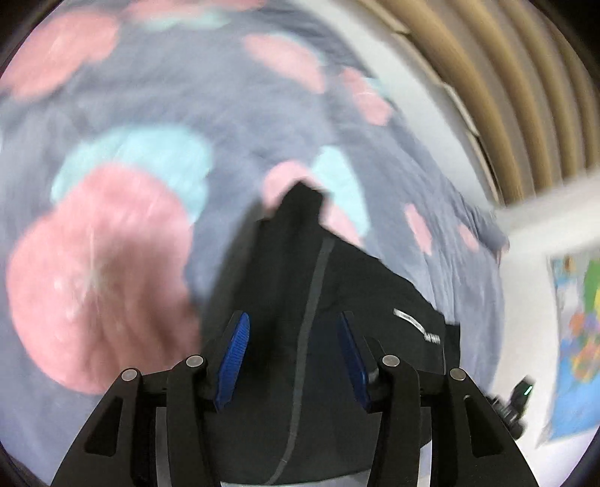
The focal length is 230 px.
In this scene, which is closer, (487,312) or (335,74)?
(335,74)

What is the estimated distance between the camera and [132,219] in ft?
0.548

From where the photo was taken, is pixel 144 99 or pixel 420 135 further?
pixel 420 135

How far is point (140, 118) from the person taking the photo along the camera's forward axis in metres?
0.181

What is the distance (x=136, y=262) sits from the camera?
16.9cm

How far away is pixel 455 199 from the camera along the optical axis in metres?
0.796

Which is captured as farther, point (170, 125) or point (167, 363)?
point (170, 125)

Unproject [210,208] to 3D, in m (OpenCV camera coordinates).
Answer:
(-0.086, -0.048, 0.220)

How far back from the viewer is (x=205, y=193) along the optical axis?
22.0cm

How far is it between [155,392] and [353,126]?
1.867 feet

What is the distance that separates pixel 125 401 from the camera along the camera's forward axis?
47 millimetres

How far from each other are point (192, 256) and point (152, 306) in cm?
6.0

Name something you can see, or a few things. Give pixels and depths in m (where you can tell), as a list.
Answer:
- black garment [375, 292]
- colourful poster [578, 337]
- small white logo [414, 324]
- green light [528, 390]
- grey-blue bed cover [225, 94]: 0.261 m

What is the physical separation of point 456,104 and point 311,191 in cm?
84.4

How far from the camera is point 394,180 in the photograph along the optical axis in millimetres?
533

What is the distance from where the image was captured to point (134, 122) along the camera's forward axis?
6.97 inches

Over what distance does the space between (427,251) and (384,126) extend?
40.7 cm

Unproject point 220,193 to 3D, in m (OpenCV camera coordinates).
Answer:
(-0.079, -0.066, 0.229)
